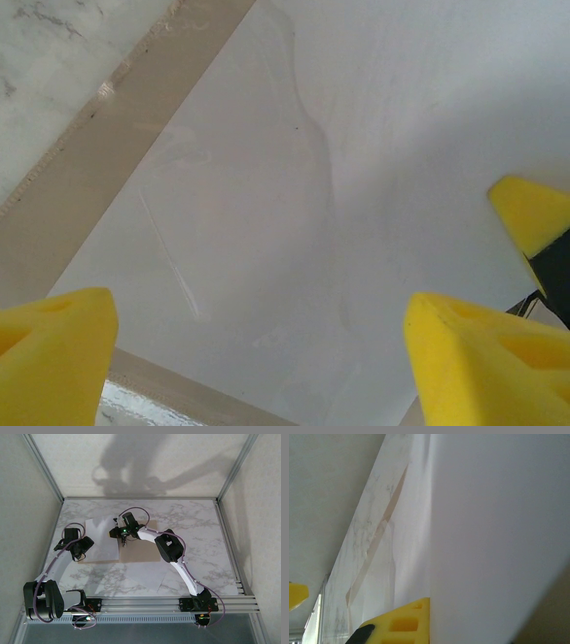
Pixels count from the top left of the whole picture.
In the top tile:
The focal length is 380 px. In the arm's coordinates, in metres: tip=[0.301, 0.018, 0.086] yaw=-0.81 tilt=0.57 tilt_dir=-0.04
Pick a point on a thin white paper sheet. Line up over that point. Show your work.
Thin white paper sheet: pixel (336, 154)
Going straight down, the gripper lands at: (189, 239)
Gap right in the picture ≈ 0.073 m
Gap up in the picture ≈ 0.036 m
Picture right, in the arm's axes = (cos(yaw), sin(yaw)) = (cos(-0.81), sin(-0.81)) = (0.689, -0.724)
Picture up, in the arm's axes = (-sin(yaw), cos(yaw)) = (0.724, 0.689)
Move = gap right × picture right + gap up × picture up = 0.073 × (0.689, -0.724) + 0.036 × (0.724, 0.689) = (0.076, -0.028) m
New position = tip + move = (0.301, 0.018) + (0.076, -0.028) = (0.377, -0.010) m
Length of the move = √(0.076² + (-0.028)²) = 0.081 m
Lined up before the move (within 0.02 m)? 0.081 ≥ 0.02, so no
